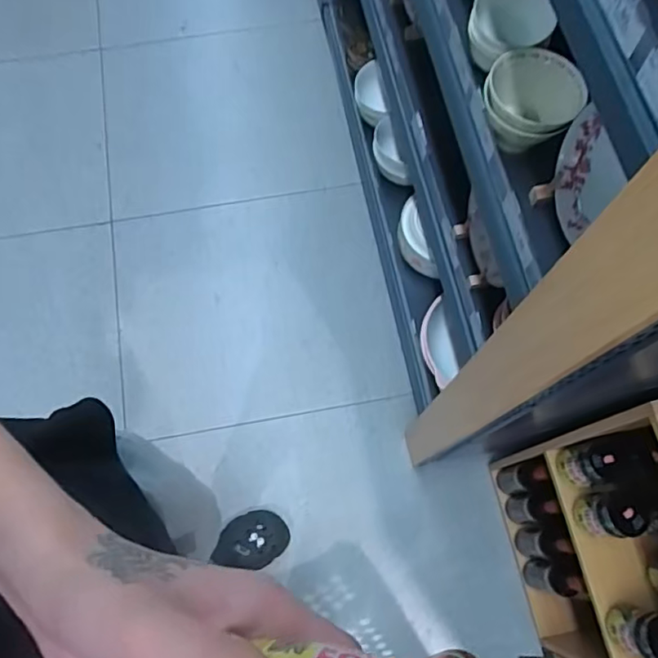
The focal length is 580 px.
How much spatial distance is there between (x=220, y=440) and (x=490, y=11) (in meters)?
1.04

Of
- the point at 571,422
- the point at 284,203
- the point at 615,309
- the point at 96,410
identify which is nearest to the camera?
the point at 615,309

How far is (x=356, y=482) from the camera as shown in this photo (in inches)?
55.14

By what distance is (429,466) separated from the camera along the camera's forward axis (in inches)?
54.12

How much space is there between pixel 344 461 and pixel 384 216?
0.62 meters

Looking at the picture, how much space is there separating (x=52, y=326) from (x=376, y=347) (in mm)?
836

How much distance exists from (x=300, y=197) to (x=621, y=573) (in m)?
1.16

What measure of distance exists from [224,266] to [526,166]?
0.94 meters

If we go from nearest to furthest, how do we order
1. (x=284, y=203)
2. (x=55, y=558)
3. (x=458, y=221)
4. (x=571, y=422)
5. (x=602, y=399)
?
1. (x=55, y=558)
2. (x=602, y=399)
3. (x=571, y=422)
4. (x=458, y=221)
5. (x=284, y=203)

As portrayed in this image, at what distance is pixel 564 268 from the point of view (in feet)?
1.50

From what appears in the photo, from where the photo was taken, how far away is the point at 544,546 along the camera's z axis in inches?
46.20

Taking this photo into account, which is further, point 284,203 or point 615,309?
point 284,203

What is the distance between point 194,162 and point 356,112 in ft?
1.65

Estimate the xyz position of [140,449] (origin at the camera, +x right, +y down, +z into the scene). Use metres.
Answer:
(-0.183, 0.117, 0.558)

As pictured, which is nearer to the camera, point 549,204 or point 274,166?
point 549,204

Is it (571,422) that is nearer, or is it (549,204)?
(549,204)

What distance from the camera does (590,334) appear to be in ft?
1.45

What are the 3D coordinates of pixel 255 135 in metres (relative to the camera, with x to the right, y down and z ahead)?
(-0.214, -0.565, 1.685)

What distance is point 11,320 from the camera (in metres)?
1.48

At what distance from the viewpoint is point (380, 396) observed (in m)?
1.42

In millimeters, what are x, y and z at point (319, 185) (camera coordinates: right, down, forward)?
(-26, -404, 1623)

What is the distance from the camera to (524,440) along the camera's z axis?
1104 mm

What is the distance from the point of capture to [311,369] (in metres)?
1.47
